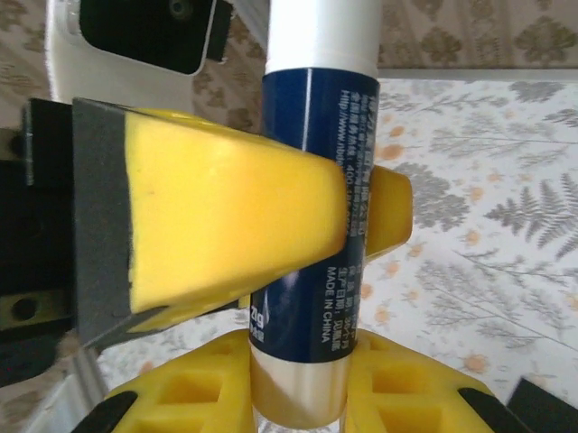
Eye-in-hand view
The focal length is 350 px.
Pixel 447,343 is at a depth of 14 inches.
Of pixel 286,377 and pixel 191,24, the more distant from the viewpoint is pixel 191,24.
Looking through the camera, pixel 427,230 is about 17 inches away.
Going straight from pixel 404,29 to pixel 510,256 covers 16 inches.
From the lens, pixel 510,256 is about 14 inches away.
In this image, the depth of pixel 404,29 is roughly 22 inches.
